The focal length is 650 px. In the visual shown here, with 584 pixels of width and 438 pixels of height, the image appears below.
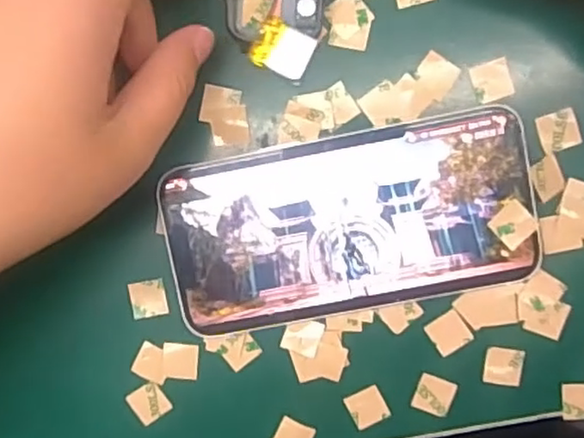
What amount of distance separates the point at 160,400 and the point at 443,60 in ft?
0.605

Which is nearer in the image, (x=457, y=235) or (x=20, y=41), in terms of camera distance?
(x=20, y=41)

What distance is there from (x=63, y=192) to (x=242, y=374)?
123 mm

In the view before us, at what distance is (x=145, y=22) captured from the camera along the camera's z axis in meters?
0.243

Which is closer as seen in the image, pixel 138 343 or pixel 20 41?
pixel 20 41

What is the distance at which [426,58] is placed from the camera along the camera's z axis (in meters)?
0.258

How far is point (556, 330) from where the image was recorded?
0.268 meters

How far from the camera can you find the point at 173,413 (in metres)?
0.281

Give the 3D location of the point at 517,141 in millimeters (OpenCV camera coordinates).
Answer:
(87, -30, 254)

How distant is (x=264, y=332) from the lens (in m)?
0.275

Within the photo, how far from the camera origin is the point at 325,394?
0.276 meters

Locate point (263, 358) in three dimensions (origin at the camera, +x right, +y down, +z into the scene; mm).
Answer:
(-12, 59, 275)

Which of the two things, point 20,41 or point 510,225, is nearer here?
point 20,41

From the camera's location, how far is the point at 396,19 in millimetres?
258

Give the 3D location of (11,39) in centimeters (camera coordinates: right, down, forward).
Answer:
(-7.7, -4.9, 17.6)

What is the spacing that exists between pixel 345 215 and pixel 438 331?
64 mm

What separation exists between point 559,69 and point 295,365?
160 millimetres

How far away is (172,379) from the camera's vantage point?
27.9 cm

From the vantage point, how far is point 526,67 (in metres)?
0.259

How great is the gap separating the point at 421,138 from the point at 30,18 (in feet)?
0.481

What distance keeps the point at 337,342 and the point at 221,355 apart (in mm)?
50
